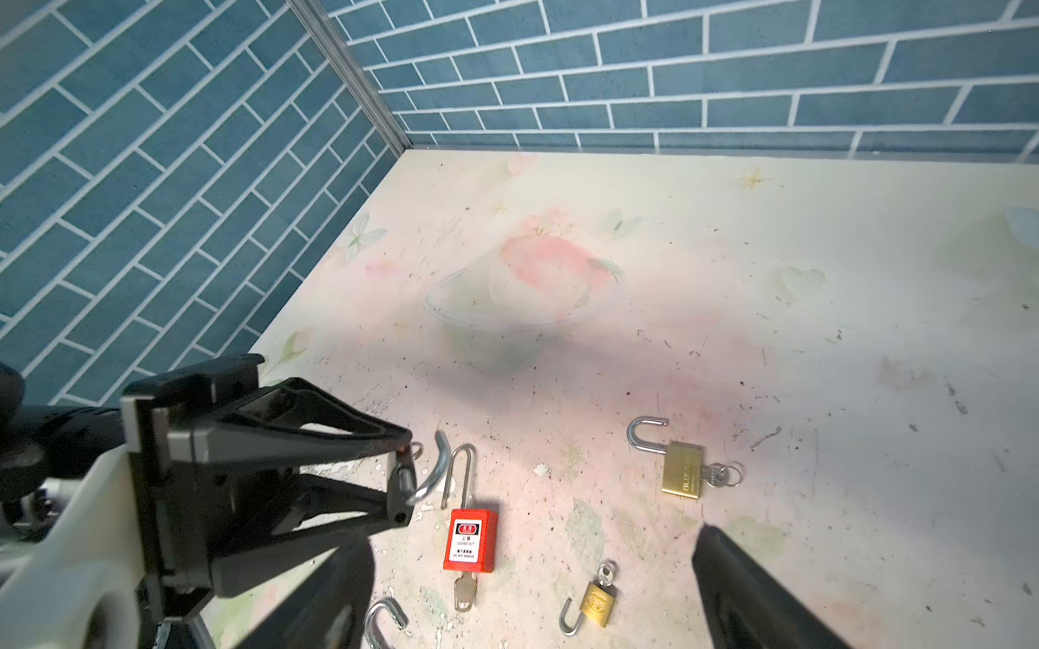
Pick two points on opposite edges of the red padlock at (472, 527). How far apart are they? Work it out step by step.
Physical size: about 4.2 cm
Opposite edges: (449, 528), (496, 526)
Size in pixels = sqrt((496 - 449)^2 + (528 - 526)^2) = 47 px
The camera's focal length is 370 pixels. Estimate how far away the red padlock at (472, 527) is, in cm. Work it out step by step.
Distance = focal length * physical size / size in pixels = 370 * 4.2 / 47 = 33.1 cm
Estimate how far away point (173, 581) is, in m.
0.151
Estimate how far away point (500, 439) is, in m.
0.371
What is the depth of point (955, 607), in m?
0.213
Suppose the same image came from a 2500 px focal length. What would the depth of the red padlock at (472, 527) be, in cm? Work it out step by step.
Distance = focal length * physical size / size in pixels = 2500 * 4.2 / 47 = 223.4 cm
